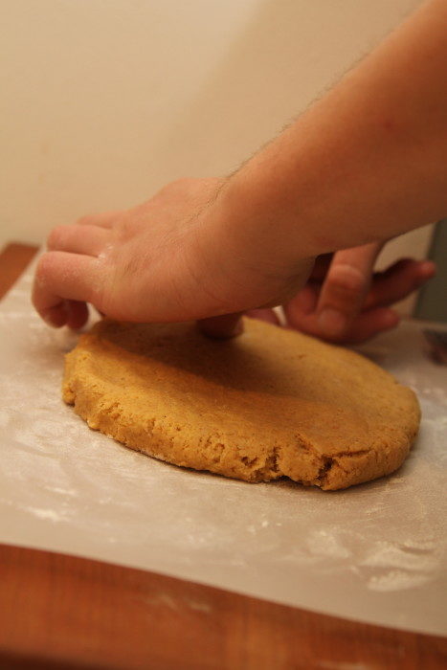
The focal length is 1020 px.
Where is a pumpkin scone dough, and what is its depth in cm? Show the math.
Pixel: (241, 401)
Endpoints: (66, 372), (416, 430)
Apparent size = √((416 − 66)² + (430 − 372)²) = 355 px
Actual size ≈ 17.5 cm
Depth = focal length × actual size ÷ apparent size = 1020 × 17.5 ÷ 355 = 50.3 cm
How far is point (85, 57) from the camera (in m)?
0.744
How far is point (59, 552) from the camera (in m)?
0.408
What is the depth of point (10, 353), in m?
0.558
